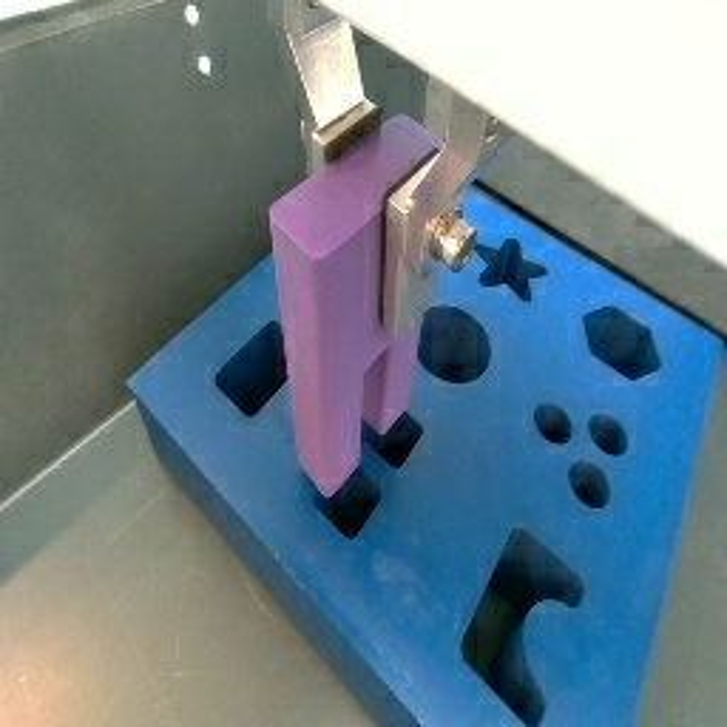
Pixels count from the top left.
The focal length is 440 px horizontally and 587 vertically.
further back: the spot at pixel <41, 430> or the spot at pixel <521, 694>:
the spot at pixel <41, 430>
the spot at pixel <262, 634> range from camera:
0.206 m
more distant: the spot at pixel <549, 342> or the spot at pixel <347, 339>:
the spot at pixel <549, 342>
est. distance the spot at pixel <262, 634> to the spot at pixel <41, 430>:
0.145 m
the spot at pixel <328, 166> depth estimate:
0.129 m
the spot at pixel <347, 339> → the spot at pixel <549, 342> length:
0.149 m
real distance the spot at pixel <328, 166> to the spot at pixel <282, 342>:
0.124 m
